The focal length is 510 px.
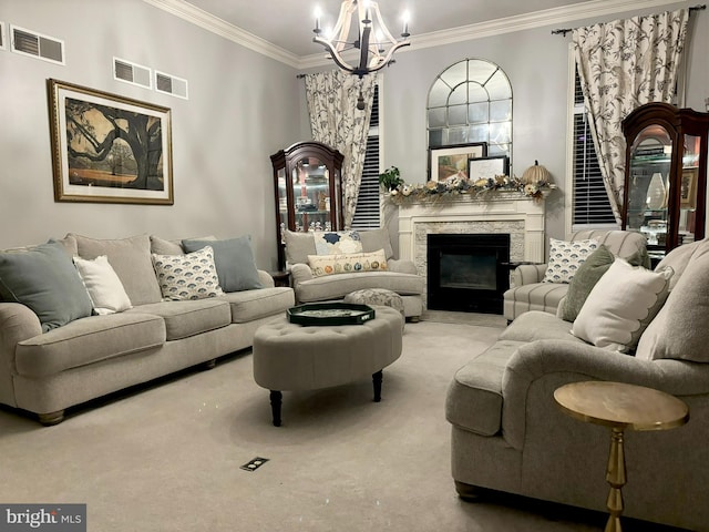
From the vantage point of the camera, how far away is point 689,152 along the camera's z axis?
4176 millimetres

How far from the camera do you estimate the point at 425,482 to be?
6.62 feet

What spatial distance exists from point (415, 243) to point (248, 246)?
2.16m

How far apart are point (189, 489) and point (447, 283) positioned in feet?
14.2

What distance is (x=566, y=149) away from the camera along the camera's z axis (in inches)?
203

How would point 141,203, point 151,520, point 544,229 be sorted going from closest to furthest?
point 151,520
point 141,203
point 544,229

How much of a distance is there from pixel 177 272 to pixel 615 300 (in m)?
3.05

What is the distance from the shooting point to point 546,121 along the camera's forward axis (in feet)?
17.1

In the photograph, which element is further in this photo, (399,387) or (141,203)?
(141,203)

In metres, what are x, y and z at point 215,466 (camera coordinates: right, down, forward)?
(-0.60, 0.86, 2.19)

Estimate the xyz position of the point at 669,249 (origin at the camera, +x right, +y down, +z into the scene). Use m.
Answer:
(2.67, -0.14, 4.29)

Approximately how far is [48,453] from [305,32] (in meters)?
4.69

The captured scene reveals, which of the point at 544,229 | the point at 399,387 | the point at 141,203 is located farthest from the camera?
the point at 544,229

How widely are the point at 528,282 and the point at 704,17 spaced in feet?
9.23

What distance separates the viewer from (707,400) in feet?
5.14

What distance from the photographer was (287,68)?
622 cm

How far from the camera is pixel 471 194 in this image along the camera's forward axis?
5484 millimetres

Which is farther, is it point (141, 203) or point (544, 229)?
point (544, 229)

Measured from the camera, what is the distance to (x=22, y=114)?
351 cm

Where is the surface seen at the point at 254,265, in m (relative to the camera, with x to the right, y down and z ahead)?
(-0.89, 0.00, 4.52)

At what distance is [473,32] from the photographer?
5.46 m

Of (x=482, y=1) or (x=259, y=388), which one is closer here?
(x=259, y=388)

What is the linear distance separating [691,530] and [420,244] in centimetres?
442
